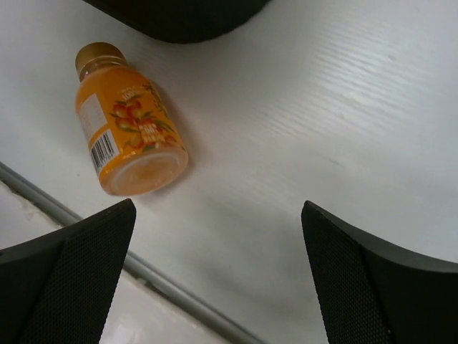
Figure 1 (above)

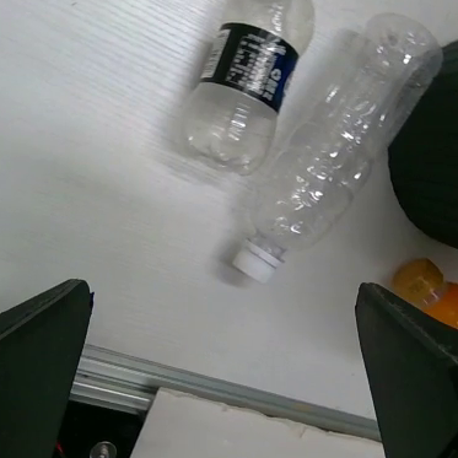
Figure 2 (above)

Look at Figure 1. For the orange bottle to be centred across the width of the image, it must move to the right.
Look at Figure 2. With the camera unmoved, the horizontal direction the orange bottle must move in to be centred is left.
